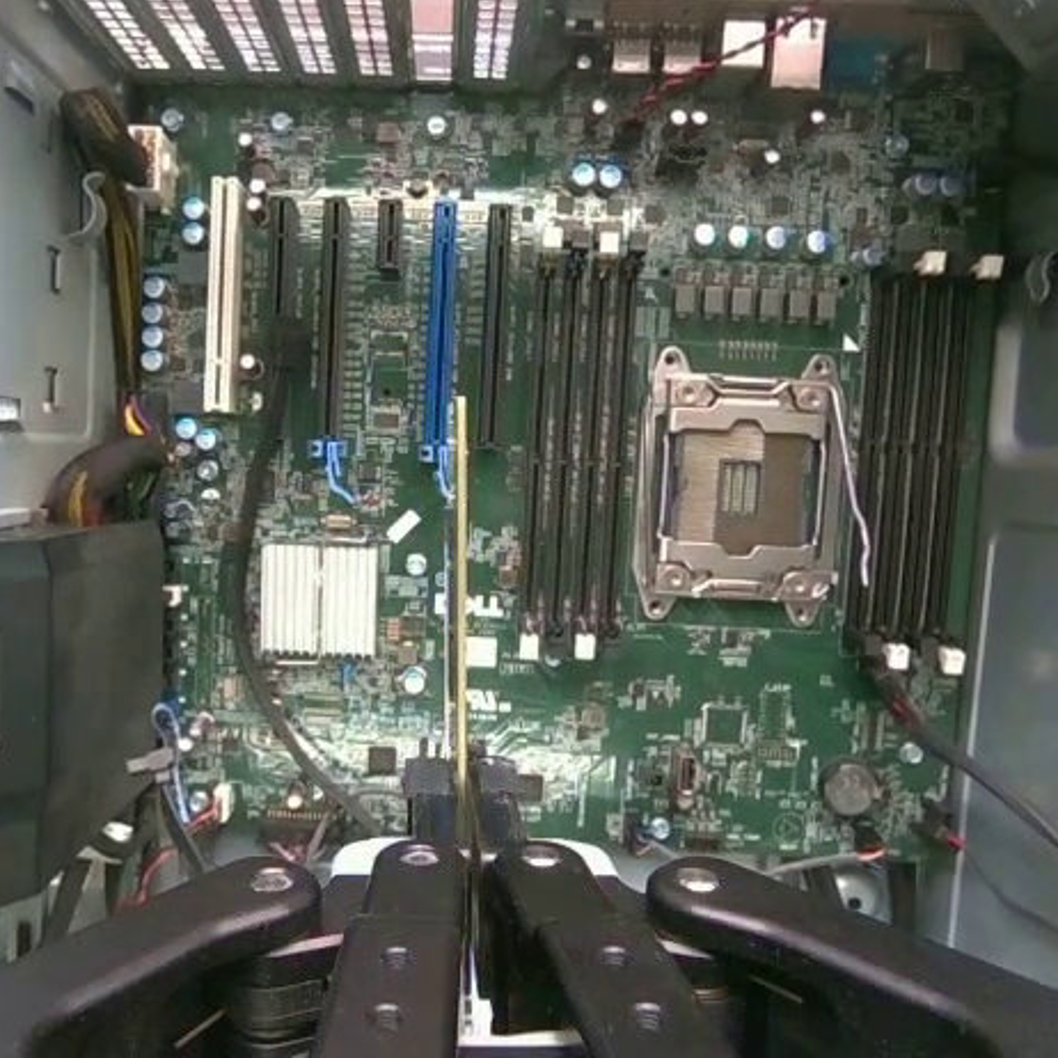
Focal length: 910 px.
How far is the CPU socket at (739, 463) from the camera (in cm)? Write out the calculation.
True size ~ 8.3 cm
Opposite edges: (733, 597), (743, 378)
Size in the image = sqrt((743 - 733)**2 + (597 - 378)**2) = 219 px
Distance = focal length * true size / size in the image = 910 * 8.3 / 219 = 34.5 cm
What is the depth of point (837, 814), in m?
0.348
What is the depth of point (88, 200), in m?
0.305
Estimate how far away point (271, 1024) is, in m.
0.095
